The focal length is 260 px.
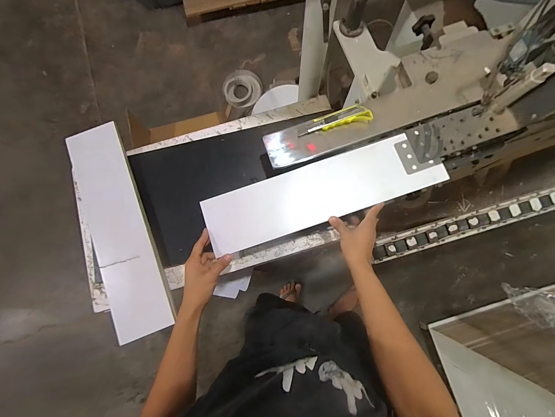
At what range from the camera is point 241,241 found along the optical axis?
23.41 inches

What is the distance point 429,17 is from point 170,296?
3.442ft

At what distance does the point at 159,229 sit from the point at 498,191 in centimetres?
172.3

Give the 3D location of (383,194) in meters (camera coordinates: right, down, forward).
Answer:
(0.242, -0.032, 0.590)

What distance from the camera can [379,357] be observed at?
0.43m

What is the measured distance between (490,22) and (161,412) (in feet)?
5.08

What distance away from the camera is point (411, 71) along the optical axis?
636 millimetres

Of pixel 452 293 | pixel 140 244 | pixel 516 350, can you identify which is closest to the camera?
pixel 140 244

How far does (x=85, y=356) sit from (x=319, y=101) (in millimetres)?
1806

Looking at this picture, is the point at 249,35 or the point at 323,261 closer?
the point at 323,261

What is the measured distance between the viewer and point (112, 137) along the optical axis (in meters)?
0.71

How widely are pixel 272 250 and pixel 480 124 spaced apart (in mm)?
548

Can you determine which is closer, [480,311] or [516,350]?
[516,350]

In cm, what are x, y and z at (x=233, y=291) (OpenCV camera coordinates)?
(-14.5, 27.5, 85.8)

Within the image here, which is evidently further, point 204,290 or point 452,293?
point 452,293

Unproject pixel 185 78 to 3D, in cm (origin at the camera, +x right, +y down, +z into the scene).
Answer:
(-61.5, -87.1, 173.4)

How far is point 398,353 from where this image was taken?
1.355 feet

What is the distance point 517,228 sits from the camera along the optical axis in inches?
54.65

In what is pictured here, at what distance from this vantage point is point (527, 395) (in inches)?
30.55

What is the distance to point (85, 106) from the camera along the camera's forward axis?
170.1 centimetres

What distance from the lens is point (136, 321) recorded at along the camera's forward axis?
62.5cm

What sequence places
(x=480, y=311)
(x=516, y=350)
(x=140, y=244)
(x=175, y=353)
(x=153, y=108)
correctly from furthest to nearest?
(x=153, y=108) > (x=480, y=311) > (x=516, y=350) > (x=140, y=244) > (x=175, y=353)

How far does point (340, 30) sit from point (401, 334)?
3.594ft
